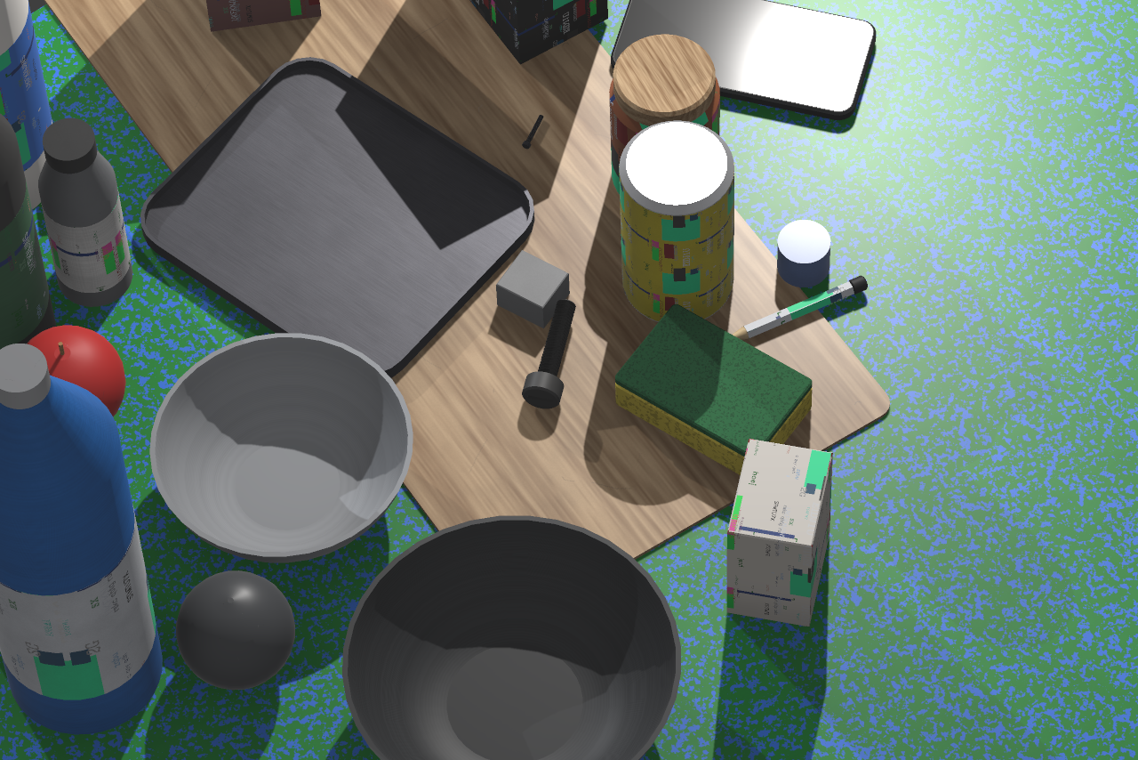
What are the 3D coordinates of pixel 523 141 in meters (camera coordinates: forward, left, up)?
(2.889, 0.028, 0.144)

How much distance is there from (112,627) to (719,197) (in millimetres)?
428

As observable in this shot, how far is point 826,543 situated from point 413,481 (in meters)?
0.242

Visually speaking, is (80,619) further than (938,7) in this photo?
No

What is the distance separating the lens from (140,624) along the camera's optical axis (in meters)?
2.628

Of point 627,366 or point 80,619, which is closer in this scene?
point 80,619

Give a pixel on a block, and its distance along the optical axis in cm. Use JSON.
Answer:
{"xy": [532, 288], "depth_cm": 280.4}

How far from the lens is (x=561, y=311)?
2.802 metres

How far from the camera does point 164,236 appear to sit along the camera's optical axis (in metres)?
2.854

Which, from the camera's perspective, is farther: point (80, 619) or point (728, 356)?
point (728, 356)

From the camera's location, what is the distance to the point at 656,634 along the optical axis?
2661mm

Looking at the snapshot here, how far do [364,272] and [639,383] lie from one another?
19.2 centimetres

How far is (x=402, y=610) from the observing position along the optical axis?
2682 mm

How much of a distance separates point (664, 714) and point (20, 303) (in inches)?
17.82

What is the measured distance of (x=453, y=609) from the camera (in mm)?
2697

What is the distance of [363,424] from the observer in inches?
108.86

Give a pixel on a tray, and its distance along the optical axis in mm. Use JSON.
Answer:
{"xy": [338, 214], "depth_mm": 2859}

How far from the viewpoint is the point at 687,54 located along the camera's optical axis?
279.1 cm

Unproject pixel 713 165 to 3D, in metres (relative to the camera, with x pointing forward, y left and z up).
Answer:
(2.726, -0.083, 0.122)
